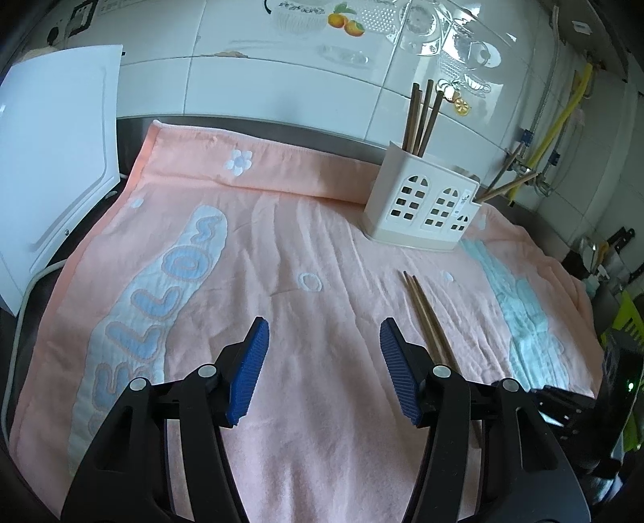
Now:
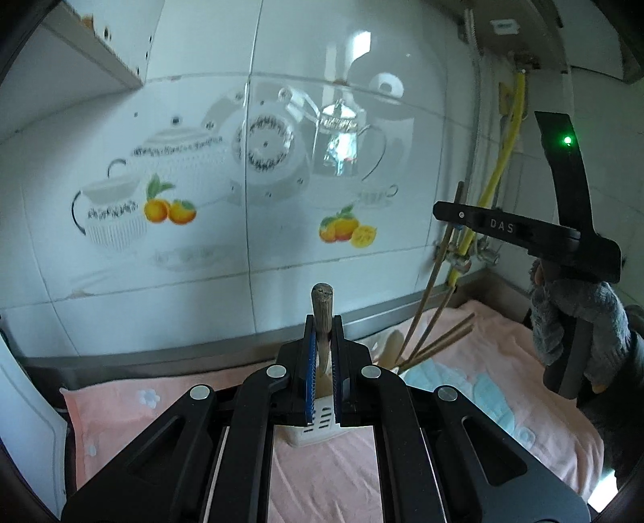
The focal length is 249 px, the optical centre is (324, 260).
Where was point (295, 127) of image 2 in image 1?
[438, 20]
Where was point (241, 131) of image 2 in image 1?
[406, 6]
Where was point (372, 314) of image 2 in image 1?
hidden
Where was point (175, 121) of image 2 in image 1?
out of view
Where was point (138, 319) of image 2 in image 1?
[275, 87]
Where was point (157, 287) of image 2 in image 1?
[309, 67]
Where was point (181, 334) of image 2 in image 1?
[305, 114]
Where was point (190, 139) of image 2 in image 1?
out of view
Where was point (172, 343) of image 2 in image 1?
[292, 119]
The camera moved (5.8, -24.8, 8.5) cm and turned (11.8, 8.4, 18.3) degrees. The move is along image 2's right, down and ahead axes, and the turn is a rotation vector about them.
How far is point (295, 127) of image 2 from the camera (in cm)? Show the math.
In image 1: (438, 20)
Lens distortion: too large to triangulate
Estimated depth ~ 26.5 cm
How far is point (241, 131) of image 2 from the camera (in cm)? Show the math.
In image 1: (406, 6)
Lens distortion: too large to triangulate
Estimated depth ~ 24.0 cm
